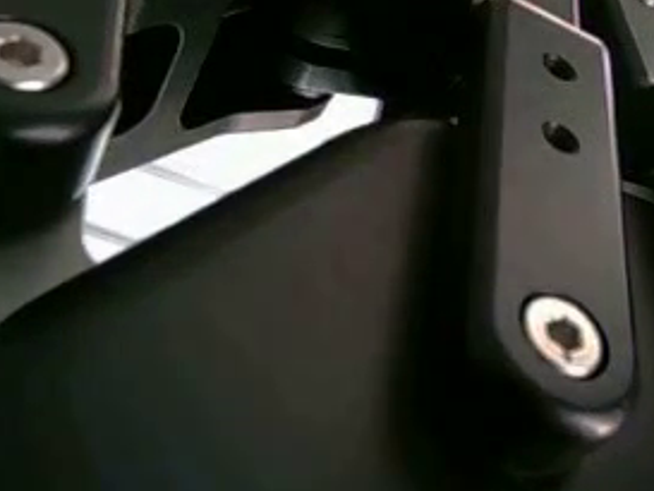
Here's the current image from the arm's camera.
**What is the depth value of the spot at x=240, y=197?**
About 3.2 inches.

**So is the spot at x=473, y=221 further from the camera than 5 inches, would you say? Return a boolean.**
False

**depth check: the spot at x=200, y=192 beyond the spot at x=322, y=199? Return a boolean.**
True

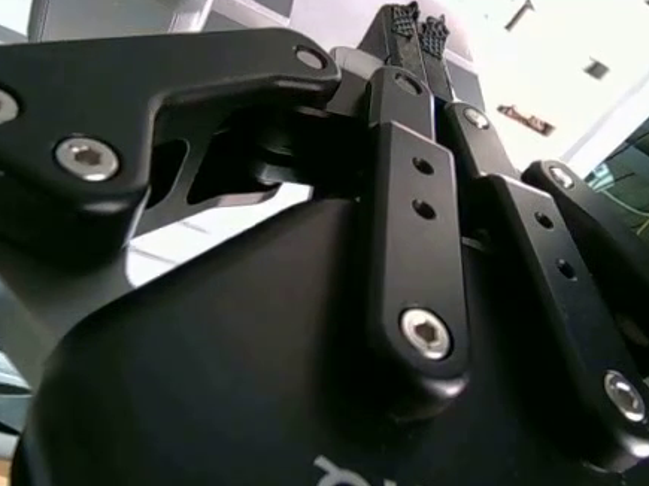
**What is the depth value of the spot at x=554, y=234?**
About 3.9 inches.

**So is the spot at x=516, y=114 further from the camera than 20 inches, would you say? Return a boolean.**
False

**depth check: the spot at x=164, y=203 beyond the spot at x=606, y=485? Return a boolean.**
True

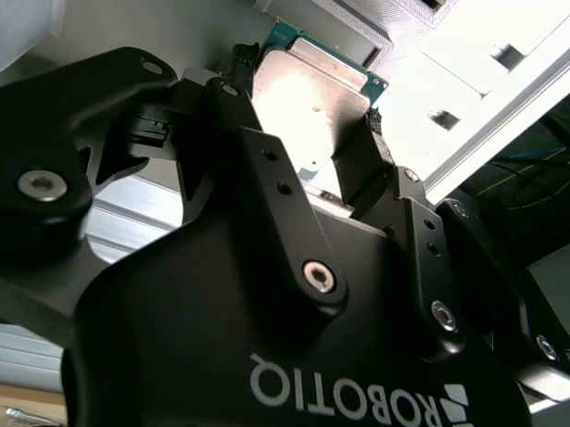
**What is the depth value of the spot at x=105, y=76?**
About 3.7 inches.

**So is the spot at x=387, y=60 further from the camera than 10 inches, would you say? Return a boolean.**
False

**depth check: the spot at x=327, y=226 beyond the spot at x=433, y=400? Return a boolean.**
True

